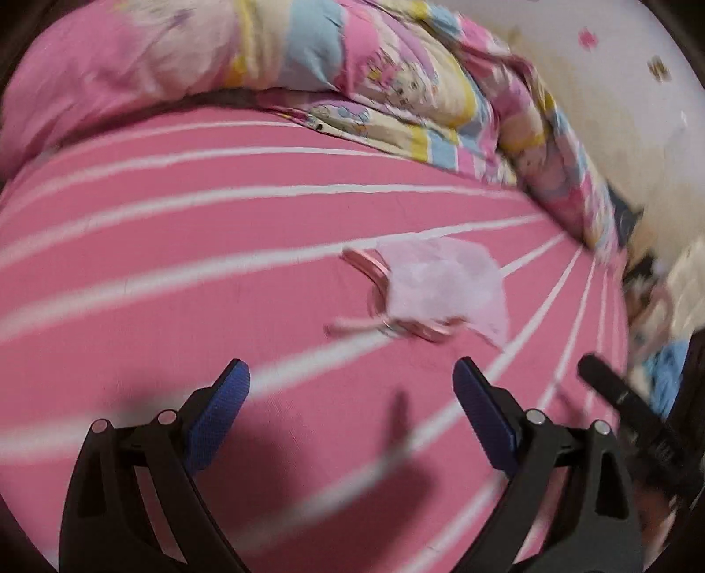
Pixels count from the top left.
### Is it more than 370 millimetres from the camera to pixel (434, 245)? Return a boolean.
false

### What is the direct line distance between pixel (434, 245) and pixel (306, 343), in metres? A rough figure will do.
0.15 metres

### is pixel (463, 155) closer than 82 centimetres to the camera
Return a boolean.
true

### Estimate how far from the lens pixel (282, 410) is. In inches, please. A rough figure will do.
Its depth is about 4 inches.

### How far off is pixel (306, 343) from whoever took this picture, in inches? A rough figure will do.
The depth is 5 inches.

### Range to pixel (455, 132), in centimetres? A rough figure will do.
It's roughly 39 centimetres from the lens.

